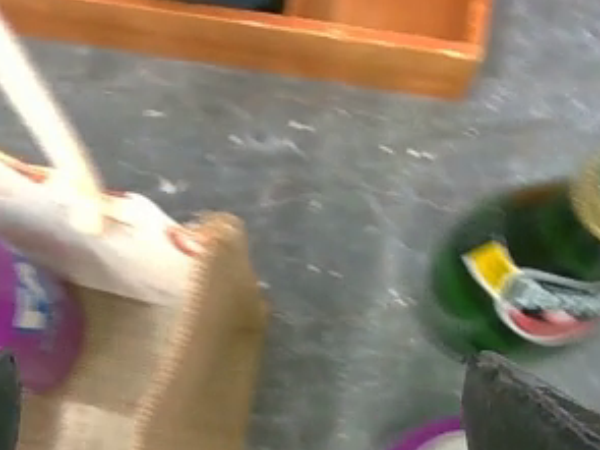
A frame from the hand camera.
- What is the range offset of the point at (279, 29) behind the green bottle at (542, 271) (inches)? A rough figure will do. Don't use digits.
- Five inches
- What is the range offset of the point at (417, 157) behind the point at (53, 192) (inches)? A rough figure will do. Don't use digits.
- Six inches
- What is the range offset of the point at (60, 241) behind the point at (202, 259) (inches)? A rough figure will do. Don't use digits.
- Four inches
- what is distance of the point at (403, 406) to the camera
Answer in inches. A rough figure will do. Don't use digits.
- Fifteen inches
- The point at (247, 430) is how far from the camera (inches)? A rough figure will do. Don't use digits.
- Fourteen inches
